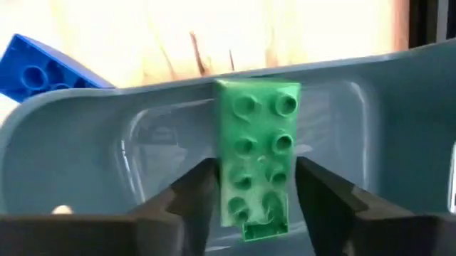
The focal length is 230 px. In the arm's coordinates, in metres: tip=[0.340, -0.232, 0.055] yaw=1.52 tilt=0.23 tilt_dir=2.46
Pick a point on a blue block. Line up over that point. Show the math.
Blue block: at (43, 70)
Spot straight below the gripper: (253, 167)
Gap right in the picture ≈ -0.104 m
Gap up in the picture ≈ 0.046 m
Picture right, in the arm's axes = (cos(yaw), sin(yaw)) = (cos(1.52), sin(1.52)) = (0.051, 0.999)
Picture up, in the arm's axes = (-sin(yaw), cos(yaw)) = (-0.999, 0.051)
Move = gap right · picture right + gap up · picture up = -0.104 · (0.051, 0.999) + 0.046 · (-0.999, 0.051) = (-0.051, -0.102) m
Target = tip + move = (0.340, -0.232) + (-0.051, -0.102) = (0.289, -0.334) m
Length of the move = √((-0.051)² + (-0.102)²) = 0.114 m
Lined up before moving (within 0.02 m)? 0.114 ≥ 0.02, so no
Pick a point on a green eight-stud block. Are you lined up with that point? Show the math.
Green eight-stud block: at (258, 154)
Spot straight below the gripper: (253, 167)
Gap right in the picture ≈ -0.001 m
Gap up in the picture ≈ 0.010 m
Picture right, in the arm's axes = (cos(yaw), sin(yaw)) = (cos(1.52), sin(1.52)) = (0.051, 0.999)
Picture up, in the arm's axes = (-sin(yaw), cos(yaw)) = (-0.999, 0.051)
Move = gap right · picture right + gap up · picture up = -0.001 · (0.051, 0.999) + 0.010 · (-0.999, 0.051) = (-0.010, 0.000) m
Target = tip + move = (0.340, -0.232) + (-0.010, 0.000) = (0.330, -0.232) m
Length of the move = √((-0.010)² + 0.000²) = 0.010 m
Lined up (within 0.02 m)? 0.010 < 0.02, so yes
